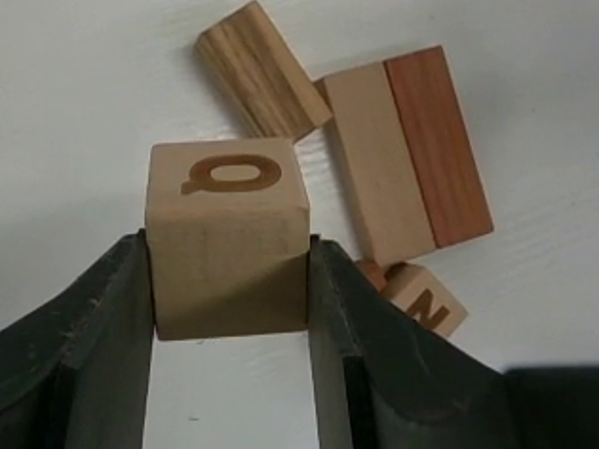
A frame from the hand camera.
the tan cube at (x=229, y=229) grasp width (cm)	3
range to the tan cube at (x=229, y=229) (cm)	13
